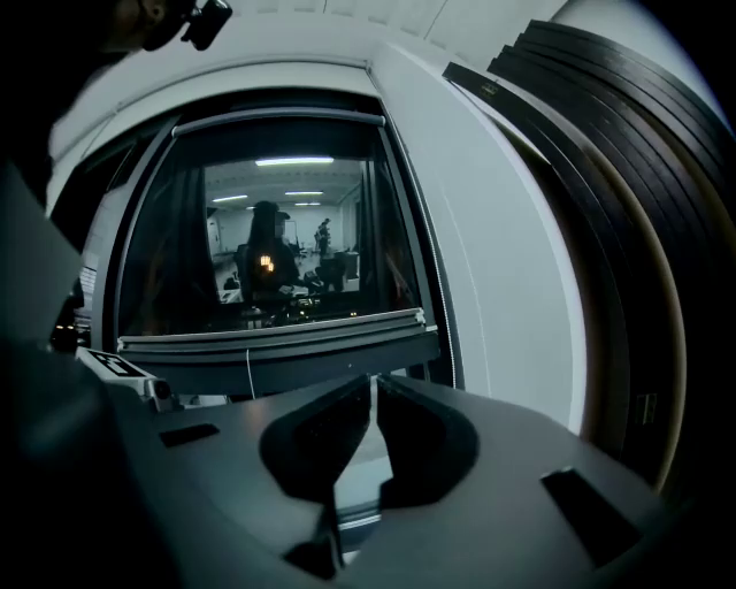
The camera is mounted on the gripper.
rail position in the image = <277, 333>
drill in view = NO
